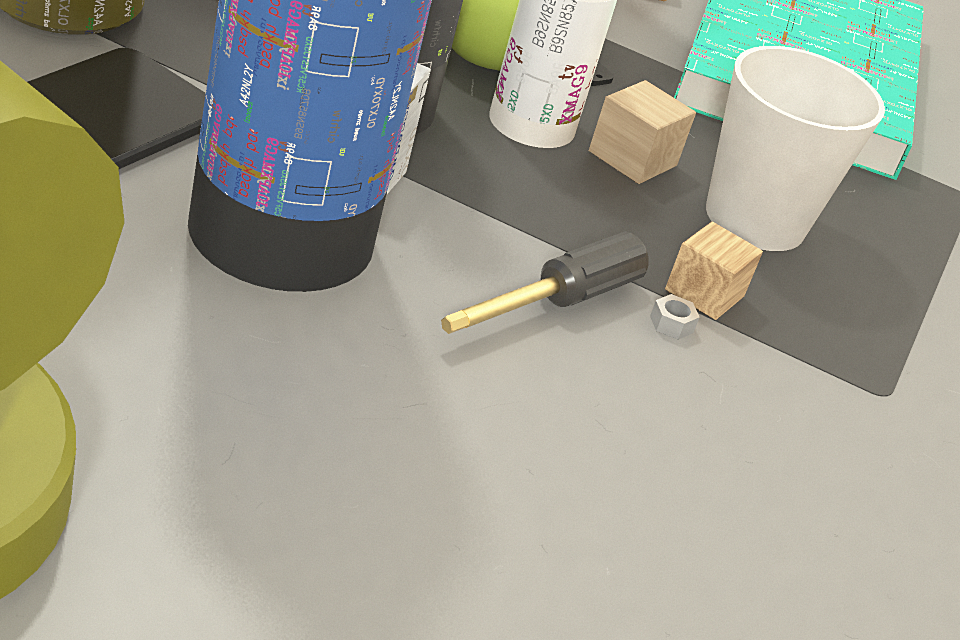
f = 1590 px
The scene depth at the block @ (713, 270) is 76.3 centimetres.
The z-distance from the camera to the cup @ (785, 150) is 78.8 centimetres.
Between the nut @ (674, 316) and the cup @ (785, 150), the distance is 10.7 centimetres.
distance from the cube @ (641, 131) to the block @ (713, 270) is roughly 11.3 centimetres
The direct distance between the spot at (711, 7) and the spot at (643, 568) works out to 47.2 centimetres.
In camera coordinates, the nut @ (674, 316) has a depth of 75.3 centimetres.
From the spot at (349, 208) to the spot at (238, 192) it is 4.9 centimetres.
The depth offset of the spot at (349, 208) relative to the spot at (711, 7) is -29.3 centimetres.
